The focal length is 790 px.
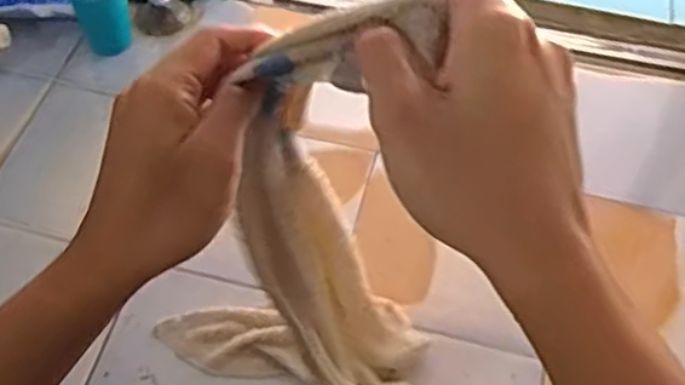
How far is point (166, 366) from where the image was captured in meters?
0.740

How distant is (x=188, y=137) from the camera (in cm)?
35.8

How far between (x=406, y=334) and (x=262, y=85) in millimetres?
394

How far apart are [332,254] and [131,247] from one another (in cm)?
22.7

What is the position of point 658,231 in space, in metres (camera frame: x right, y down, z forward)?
(0.321, 0.039, 0.842)

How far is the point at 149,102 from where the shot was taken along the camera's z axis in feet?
1.171

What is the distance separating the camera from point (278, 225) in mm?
481

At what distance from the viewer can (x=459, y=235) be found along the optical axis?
0.298m

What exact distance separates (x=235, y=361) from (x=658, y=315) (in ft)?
1.337

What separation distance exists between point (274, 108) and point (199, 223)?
0.075 m

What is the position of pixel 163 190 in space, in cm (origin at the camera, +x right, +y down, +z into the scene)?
(-8.1, -0.1, 35.3)

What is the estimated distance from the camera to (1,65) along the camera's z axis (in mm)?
939

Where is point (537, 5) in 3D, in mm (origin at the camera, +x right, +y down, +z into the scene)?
(248, -241, 1030)

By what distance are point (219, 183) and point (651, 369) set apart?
190mm

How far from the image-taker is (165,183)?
0.353 meters

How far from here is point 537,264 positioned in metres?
0.289

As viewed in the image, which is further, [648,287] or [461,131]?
[648,287]

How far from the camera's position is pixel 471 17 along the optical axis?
0.982ft

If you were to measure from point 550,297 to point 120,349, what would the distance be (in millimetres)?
544
